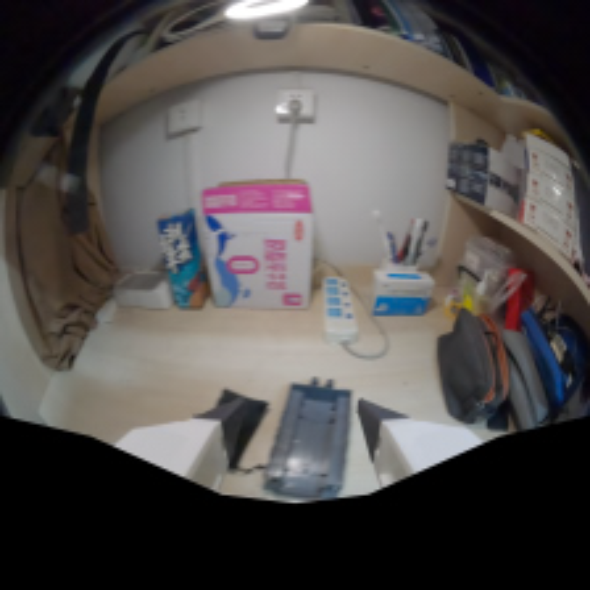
**Question:** Tell me if the pink-and-white carton box at (256,246) would slide into a 10 cm opening without touching the sides.
**Answer:** No

**Question:** Quick one: depth of the pink-and-white carton box at (256,246)?
**Answer:** 44.9 cm

**Question:** Depth of the blue packet at (183,259) from the viewer?
**Answer:** 45.4 cm

